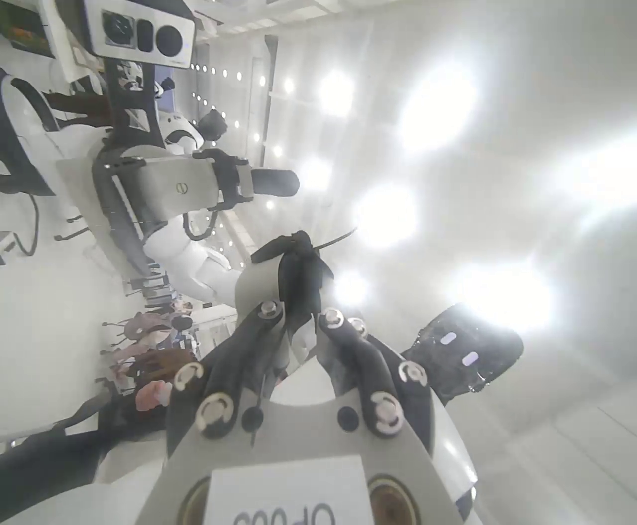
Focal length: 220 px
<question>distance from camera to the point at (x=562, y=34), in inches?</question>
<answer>84.4 inches</answer>
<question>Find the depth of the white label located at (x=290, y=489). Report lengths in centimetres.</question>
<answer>4.6 centimetres</answer>
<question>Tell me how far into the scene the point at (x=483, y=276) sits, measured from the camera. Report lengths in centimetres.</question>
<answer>315.2 centimetres</answer>
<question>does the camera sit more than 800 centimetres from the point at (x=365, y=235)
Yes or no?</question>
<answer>no</answer>
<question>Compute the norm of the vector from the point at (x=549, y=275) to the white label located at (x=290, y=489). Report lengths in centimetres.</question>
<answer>388.3 centimetres</answer>
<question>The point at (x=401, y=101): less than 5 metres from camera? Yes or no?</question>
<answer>yes</answer>
